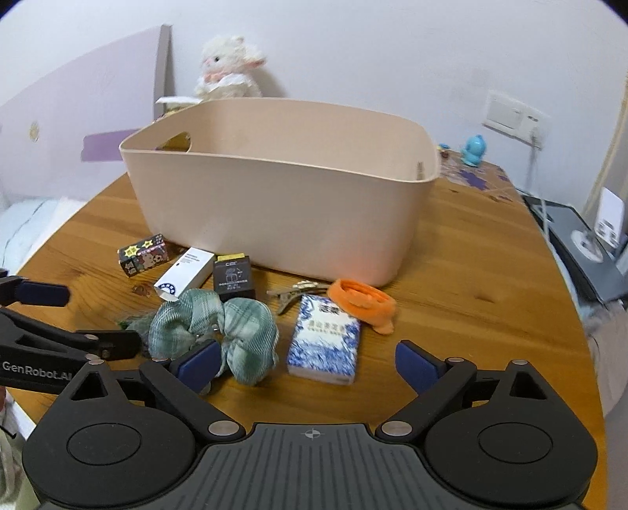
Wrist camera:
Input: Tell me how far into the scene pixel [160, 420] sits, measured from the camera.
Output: 5.4cm
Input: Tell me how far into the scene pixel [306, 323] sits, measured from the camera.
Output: 21.4cm
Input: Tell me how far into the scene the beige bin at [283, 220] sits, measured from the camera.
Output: 21.9cm
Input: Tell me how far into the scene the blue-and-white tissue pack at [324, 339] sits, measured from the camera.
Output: 20.4cm
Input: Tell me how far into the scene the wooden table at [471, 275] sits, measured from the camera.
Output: 29.5cm
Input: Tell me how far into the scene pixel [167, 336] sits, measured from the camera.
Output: 15.2cm
